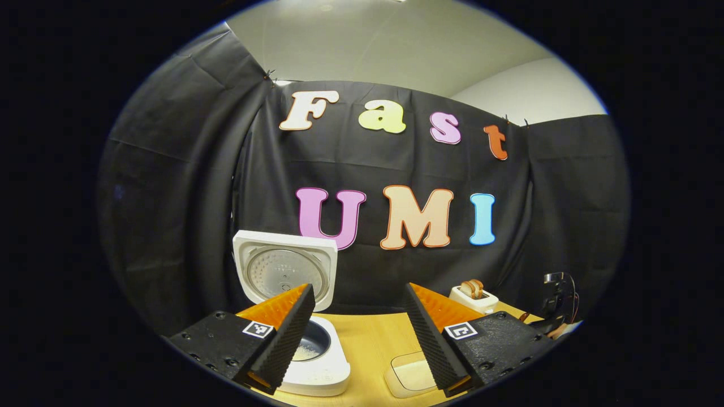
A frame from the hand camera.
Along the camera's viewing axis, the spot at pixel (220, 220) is 55.7 centimeters out.
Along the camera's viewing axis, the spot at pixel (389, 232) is 73.8 centimeters out.
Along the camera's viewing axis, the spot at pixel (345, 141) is 77.4 centimeters out.
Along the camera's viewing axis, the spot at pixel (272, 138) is 75.1 centimeters out.
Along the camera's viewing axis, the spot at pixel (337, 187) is 76.2 centimeters out.
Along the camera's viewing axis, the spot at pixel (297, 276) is 36.2 centimeters out.
